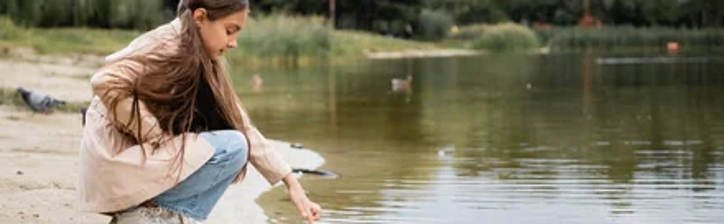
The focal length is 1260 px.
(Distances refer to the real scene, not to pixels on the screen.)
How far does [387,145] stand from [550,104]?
20.0ft

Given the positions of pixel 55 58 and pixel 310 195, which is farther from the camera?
pixel 55 58

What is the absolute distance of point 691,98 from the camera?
17.3 meters

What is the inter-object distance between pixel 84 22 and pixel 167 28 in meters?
30.3

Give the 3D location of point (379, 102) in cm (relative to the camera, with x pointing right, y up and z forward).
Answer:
(23, 12, 1655)

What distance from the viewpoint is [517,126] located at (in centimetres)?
1251

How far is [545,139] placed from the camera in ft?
36.0

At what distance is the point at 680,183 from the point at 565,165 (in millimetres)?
1170

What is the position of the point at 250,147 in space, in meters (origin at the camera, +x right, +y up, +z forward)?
(-0.40, -0.13, 4.53)

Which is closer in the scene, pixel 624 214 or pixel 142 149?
pixel 142 149

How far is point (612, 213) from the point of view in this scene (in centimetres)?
643

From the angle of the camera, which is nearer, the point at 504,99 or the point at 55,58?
the point at 504,99

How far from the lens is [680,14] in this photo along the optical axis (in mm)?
66454

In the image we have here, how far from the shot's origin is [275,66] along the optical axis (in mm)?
30384

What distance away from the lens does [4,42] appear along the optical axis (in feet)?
79.1

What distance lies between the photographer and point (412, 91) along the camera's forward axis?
19610 mm

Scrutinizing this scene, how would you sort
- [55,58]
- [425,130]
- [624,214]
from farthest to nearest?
[55,58] → [425,130] → [624,214]

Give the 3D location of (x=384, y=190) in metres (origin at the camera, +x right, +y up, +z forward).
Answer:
(0.13, -0.45, 7.34)

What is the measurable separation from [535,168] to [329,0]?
59041mm

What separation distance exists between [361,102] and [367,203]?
31.9 feet

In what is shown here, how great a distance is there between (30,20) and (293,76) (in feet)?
28.6

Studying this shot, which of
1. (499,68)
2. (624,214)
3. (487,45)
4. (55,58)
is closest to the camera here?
(624,214)

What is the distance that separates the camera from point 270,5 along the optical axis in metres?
63.3
